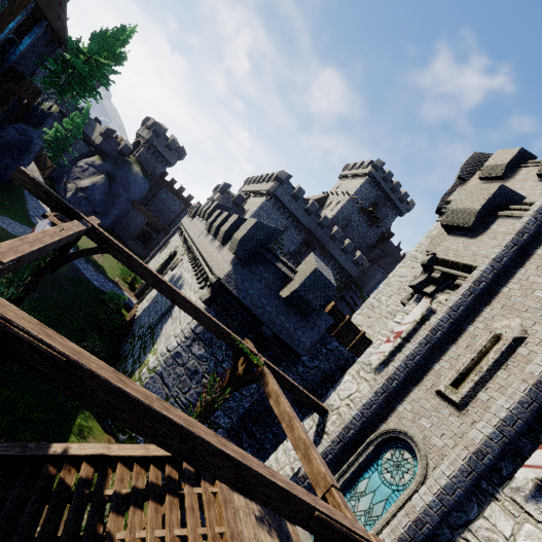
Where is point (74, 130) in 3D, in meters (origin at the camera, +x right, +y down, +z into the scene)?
(-27.54, -19.72, 44.66)

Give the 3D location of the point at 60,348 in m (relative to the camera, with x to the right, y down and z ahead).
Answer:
(-1.98, 0.72, 2.99)

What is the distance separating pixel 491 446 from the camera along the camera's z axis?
7.24 m

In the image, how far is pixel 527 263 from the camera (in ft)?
32.8

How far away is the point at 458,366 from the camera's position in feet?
30.2

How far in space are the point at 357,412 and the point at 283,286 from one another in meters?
5.71

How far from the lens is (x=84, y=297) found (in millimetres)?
23542

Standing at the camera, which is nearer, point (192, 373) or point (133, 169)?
point (192, 373)

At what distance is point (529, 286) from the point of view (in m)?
9.50

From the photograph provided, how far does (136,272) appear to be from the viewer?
334 inches

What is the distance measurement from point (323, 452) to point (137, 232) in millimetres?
47856

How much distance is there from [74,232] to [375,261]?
55439 millimetres

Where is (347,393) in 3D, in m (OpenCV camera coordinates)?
(2.58, 4.20, 11.45)

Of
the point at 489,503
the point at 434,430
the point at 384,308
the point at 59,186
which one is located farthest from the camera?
the point at 59,186

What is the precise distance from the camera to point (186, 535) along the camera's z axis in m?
6.66

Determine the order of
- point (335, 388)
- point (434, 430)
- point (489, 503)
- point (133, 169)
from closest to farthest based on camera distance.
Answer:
point (489, 503) → point (434, 430) → point (335, 388) → point (133, 169)

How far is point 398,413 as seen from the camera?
9625mm

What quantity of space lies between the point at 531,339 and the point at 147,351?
15658 millimetres

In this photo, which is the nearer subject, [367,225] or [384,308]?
[384,308]

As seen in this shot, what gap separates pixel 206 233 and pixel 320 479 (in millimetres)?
20606

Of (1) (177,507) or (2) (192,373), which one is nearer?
(1) (177,507)

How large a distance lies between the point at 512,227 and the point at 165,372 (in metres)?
14.3

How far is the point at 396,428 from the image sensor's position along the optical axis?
9264 mm
